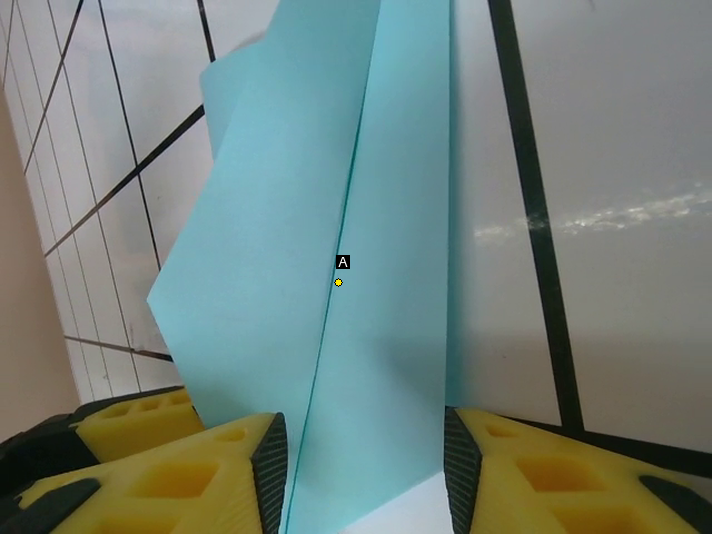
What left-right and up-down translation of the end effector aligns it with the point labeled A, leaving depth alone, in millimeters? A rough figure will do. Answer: left: 6 millimetres; up: 21 millimetres
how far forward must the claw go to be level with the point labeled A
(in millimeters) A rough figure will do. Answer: 30 millimetres
